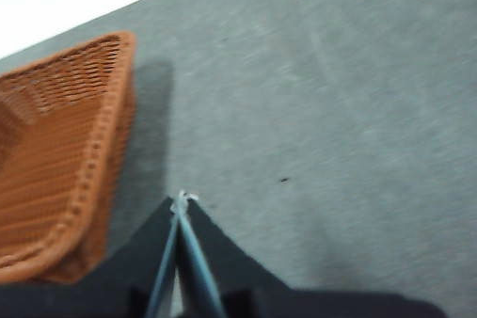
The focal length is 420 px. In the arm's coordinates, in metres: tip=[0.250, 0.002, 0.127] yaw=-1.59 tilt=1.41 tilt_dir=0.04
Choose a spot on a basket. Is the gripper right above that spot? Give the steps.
Basket: pixel (7, 202)
Going straight down, the gripper lands: below the image
Gap right in the image ≈ -0.200 m
Gap up in the image ≈ 0.183 m
Image right, in the arm's axes = (cos(yaw), sin(yaw)) = (cos(-1.59), sin(-1.59)) = (-0.019, -1.000)
Image up, in the arm's axes = (-sin(yaw), cos(yaw)) = (1.000, -0.019)
Move = gap right × image right + gap up × image up = -0.200 × (-0.019, -1.000) + 0.183 × (1.000, -0.019) = (0.187, 0.197) m
Goal = tip + move = (0.250, 0.002) + (0.187, 0.197) = (0.437, 0.199) m
Length of the move = √(0.187² + 0.197²) = 0.272 m
Lined up (within 0.02 m)? 0.272 ≥ 0.02, so no
